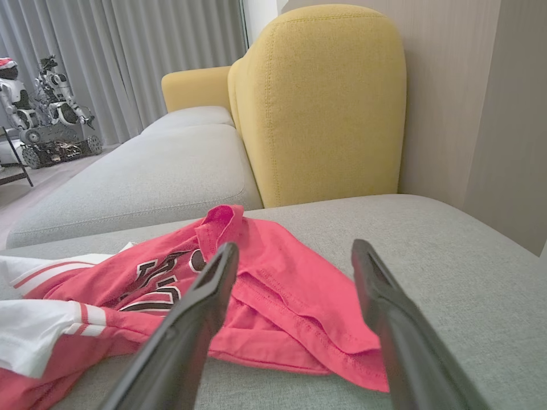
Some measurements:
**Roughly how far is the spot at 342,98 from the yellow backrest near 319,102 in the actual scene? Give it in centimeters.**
4.4 cm.

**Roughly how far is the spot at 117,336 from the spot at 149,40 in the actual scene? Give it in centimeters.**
379.0 cm.

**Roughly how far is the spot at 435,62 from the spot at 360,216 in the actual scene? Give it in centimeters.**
33.0 cm.

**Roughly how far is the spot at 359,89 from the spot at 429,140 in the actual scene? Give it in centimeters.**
16.8 cm.

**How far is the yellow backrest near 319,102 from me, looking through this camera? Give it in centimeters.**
52.6 cm.

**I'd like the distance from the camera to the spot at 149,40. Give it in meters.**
3.246 m.

